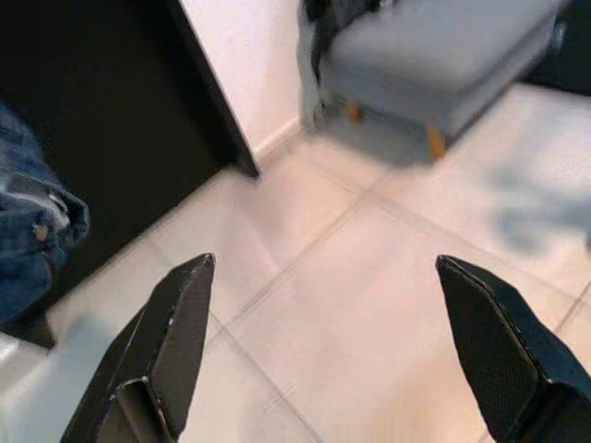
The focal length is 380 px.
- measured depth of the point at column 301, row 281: 1000 millimeters.
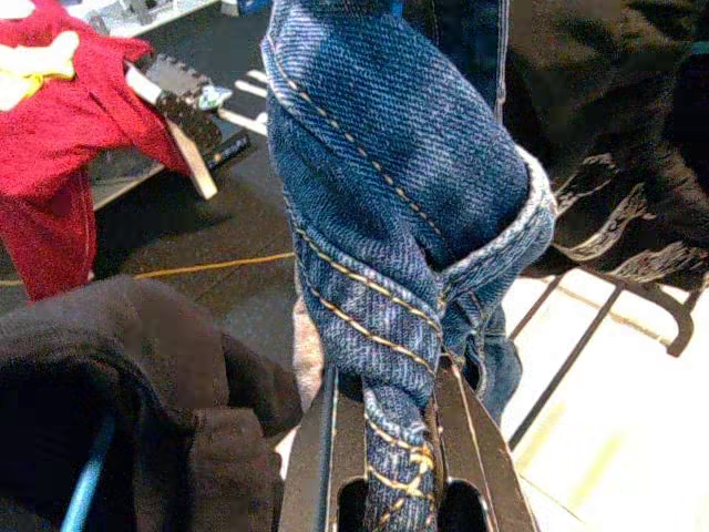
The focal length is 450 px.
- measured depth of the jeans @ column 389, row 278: 77 millimeters.
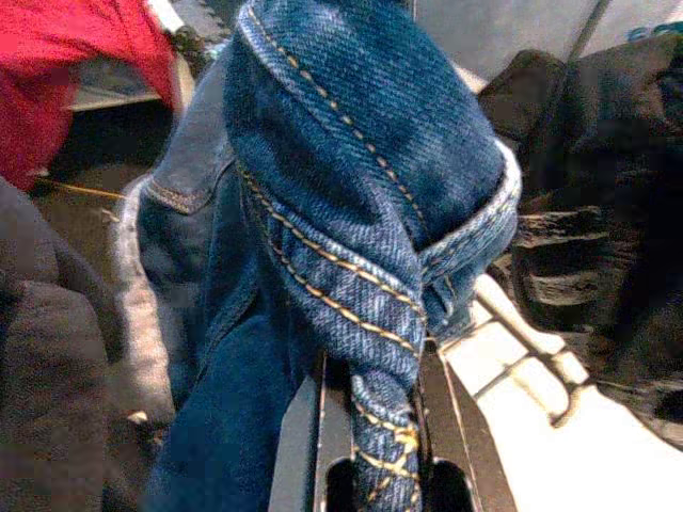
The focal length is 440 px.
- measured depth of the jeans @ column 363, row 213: 76 millimeters.
